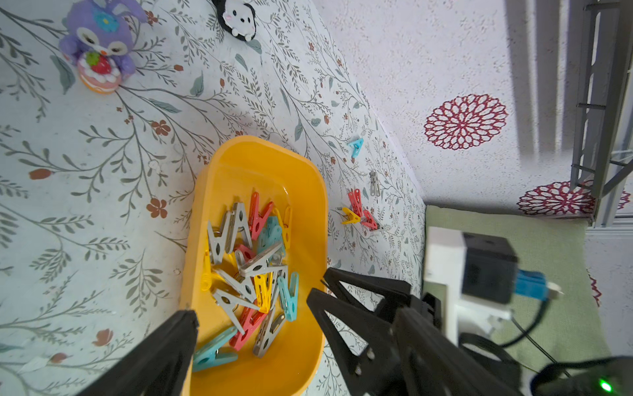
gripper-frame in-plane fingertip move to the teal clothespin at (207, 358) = left by 4 inches; down by 6 inches
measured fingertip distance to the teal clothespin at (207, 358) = 7 inches
